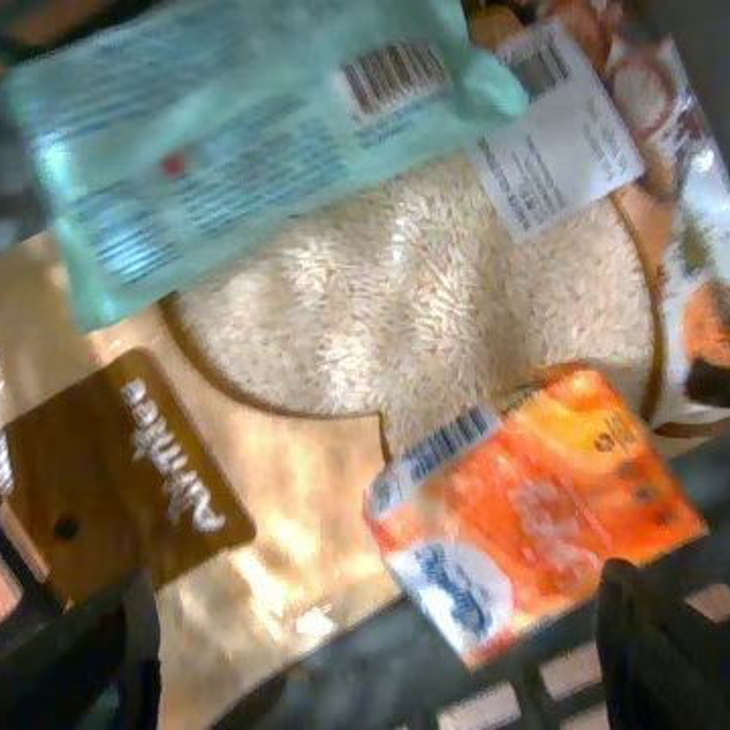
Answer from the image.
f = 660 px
[INFO] left/right shift for the small orange packet at <534, 493> (cm; positive means right): +4
[INFO] left/right shift for the teal packet at <301, 98> (cm; use signs: + is right): -2
[INFO] Cam view up-or-down from the gripper's centerline for the teal packet at <301, 98>: up
[INFO] Aim at the barcode at <394, 74> image vertical direction: up
[INFO] forward distance from the gripper tips along the gripper's axis to the small orange packet at <534, 493> (cm): 6
[INFO] forward distance from the gripper tips along the gripper's axis to the barcode at <394, 74> (cm): 9
